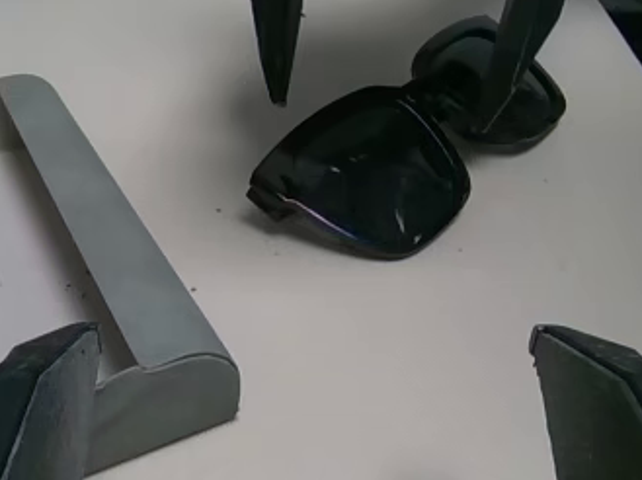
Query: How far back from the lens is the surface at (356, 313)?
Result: 21.6 cm.
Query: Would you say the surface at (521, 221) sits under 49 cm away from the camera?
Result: Yes.
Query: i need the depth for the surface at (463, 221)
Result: 25.5 cm.
